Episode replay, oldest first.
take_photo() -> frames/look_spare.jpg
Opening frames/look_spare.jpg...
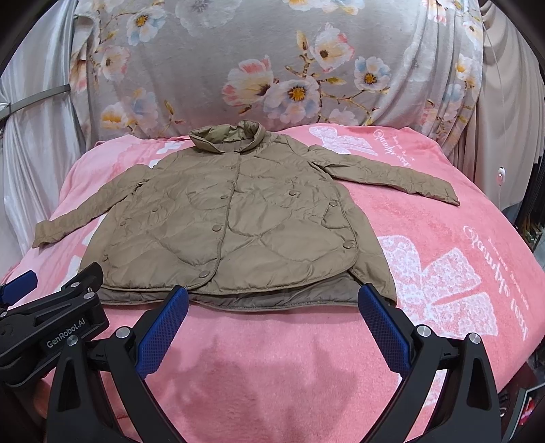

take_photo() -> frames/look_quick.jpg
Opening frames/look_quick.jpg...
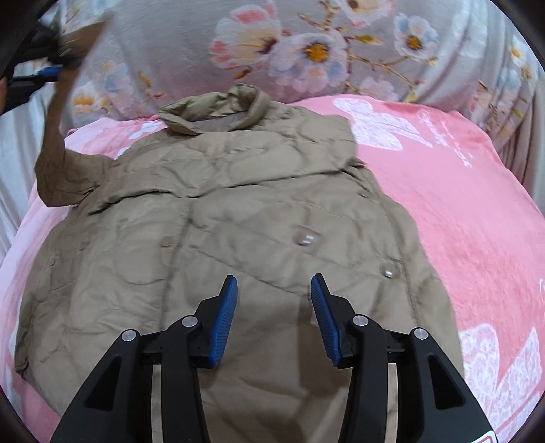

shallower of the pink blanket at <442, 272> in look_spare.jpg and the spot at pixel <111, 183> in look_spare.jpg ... the pink blanket at <442, 272> in look_spare.jpg
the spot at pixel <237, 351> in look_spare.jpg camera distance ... 8 inches
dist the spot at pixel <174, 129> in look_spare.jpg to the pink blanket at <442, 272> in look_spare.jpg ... 37 inches
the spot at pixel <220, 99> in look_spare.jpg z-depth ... 24 inches
